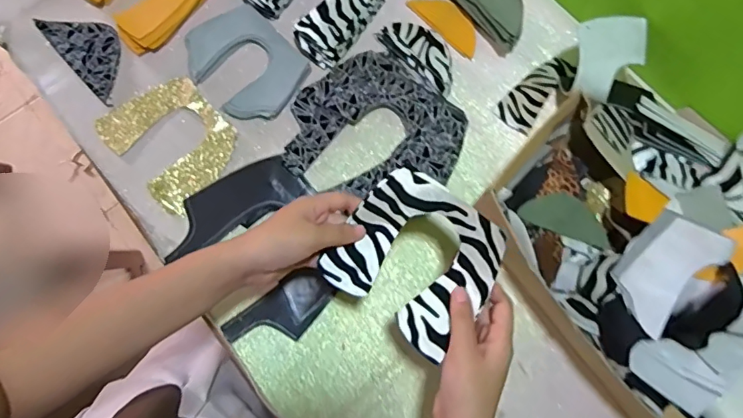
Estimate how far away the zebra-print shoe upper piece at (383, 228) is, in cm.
44.0
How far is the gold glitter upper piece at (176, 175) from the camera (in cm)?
60.9
